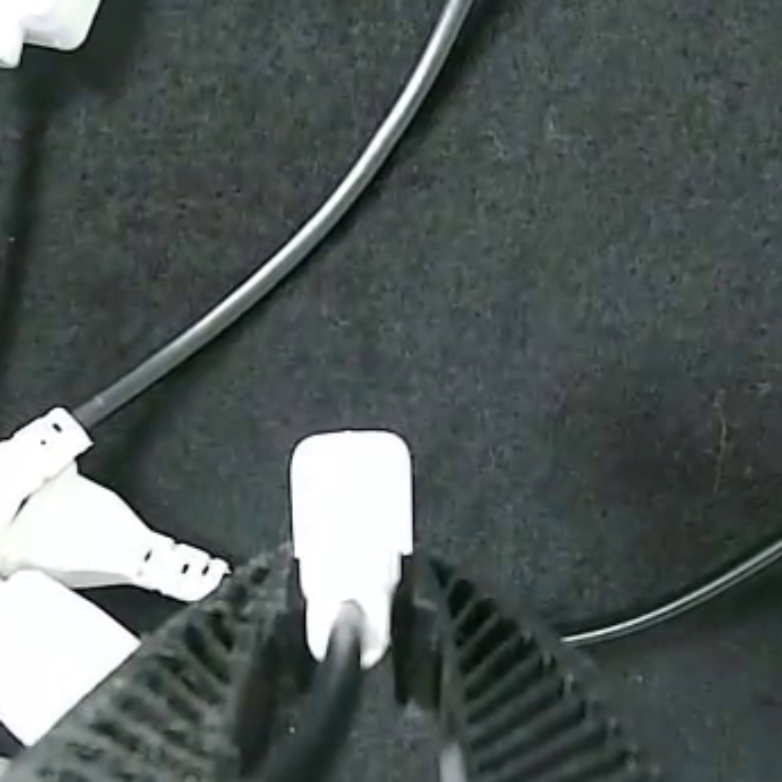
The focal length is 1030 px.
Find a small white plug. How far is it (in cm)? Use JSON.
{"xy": [75, 533], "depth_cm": 18.5}
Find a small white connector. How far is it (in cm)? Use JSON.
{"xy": [347, 477], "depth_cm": 13.3}
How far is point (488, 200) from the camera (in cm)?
19.2
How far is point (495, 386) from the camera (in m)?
0.189
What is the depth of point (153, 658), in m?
0.109
